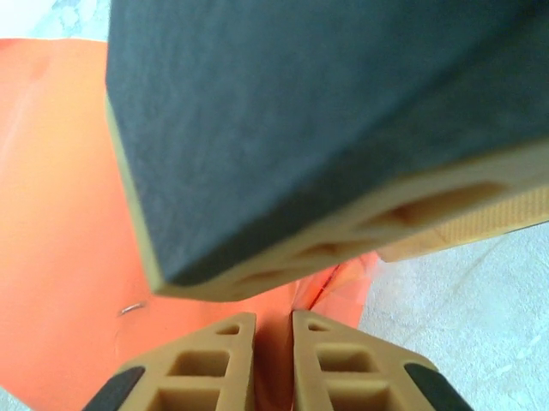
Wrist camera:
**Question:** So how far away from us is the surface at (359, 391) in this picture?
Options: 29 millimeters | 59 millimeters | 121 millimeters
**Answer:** 59 millimeters

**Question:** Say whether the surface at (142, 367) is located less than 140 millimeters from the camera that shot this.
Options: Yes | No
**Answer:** Yes

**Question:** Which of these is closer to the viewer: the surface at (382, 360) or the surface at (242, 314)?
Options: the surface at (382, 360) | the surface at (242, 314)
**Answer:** the surface at (382, 360)

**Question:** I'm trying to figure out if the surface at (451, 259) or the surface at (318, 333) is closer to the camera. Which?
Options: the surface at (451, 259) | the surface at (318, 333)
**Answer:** the surface at (318, 333)

